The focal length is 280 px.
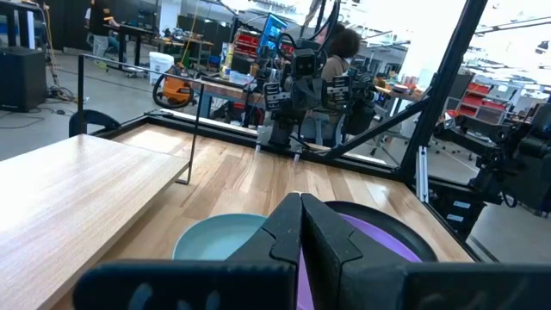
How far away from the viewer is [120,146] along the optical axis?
18.86 inches

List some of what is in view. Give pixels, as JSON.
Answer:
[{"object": "purple plate", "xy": [378, 232]}]

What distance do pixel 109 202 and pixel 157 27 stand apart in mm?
5007

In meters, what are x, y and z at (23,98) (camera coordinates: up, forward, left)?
(0.574, 2.701, 2.481)

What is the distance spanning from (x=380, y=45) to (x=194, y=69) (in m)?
3.007

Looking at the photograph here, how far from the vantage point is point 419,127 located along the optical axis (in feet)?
2.410

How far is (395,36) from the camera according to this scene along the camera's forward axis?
4276mm

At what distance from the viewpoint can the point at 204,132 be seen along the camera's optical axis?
0.771 metres

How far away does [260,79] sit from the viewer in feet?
6.242

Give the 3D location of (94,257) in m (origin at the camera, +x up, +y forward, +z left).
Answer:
(-0.096, 0.262, 0.174)

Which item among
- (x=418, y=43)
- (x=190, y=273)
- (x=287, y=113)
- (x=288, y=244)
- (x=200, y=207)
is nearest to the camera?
(x=190, y=273)

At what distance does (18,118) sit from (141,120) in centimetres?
280.8

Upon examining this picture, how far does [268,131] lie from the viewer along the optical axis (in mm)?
792

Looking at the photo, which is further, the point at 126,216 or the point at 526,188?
the point at 526,188

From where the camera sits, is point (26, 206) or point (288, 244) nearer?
point (288, 244)

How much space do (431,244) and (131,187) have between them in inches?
19.89

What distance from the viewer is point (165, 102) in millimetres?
4080

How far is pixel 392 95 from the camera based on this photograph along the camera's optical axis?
3.587 metres
